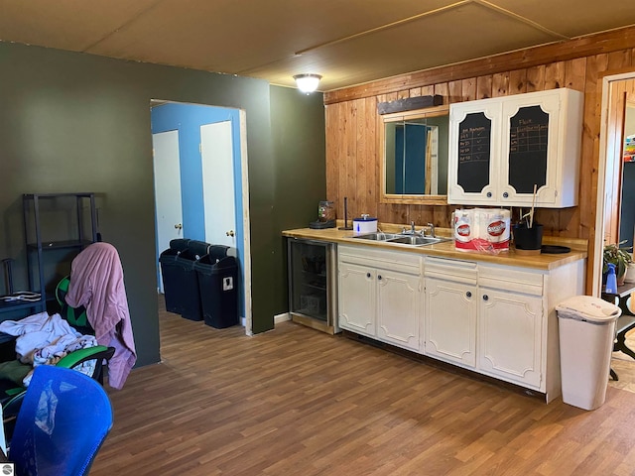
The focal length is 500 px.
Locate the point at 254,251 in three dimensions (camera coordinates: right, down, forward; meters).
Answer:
(-0.59, 0.13, 4.70)

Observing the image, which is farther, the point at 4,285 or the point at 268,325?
the point at 268,325

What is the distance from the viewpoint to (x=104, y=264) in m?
3.25

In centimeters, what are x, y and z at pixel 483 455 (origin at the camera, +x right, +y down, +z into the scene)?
(89, 116, 267)

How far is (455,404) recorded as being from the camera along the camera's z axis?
327 cm

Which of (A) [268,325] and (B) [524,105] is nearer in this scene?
(B) [524,105]

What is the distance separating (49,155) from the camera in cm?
346

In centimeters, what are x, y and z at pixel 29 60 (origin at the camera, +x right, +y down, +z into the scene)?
(-191, -117, 333)

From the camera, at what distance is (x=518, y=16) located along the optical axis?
9.34 feet

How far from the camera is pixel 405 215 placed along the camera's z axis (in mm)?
4703

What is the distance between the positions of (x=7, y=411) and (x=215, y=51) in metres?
2.54

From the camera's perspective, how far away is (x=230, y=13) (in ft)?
8.86

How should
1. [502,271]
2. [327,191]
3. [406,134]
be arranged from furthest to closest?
1. [327,191]
2. [406,134]
3. [502,271]

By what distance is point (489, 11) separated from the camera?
2.75 meters

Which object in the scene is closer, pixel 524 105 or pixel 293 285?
pixel 524 105

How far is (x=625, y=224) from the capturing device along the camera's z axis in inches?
228

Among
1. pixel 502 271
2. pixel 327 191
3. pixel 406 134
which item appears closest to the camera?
pixel 502 271

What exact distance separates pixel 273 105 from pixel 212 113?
0.68 meters

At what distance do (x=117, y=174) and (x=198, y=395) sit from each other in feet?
5.70

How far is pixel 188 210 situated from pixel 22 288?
2523 millimetres

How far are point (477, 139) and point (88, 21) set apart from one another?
2.69 meters

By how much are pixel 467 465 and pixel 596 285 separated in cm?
169

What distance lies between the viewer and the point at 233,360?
161 inches
